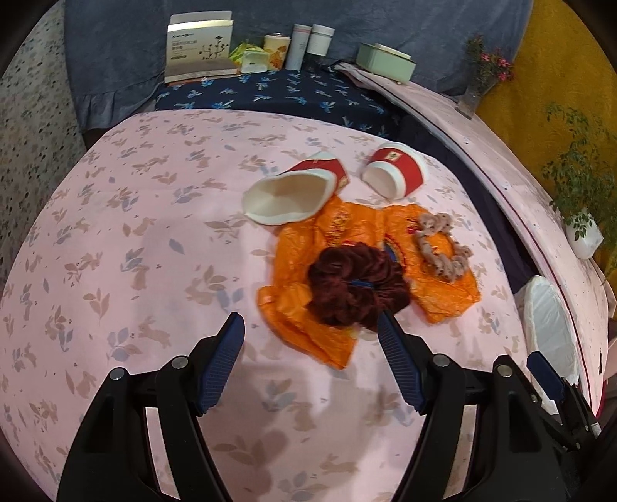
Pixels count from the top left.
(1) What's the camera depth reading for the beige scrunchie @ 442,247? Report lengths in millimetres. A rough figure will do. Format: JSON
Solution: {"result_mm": 220}
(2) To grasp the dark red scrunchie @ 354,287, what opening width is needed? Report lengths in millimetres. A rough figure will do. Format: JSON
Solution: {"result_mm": 59}
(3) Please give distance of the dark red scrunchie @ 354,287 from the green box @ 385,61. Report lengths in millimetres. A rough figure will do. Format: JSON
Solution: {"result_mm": 841}
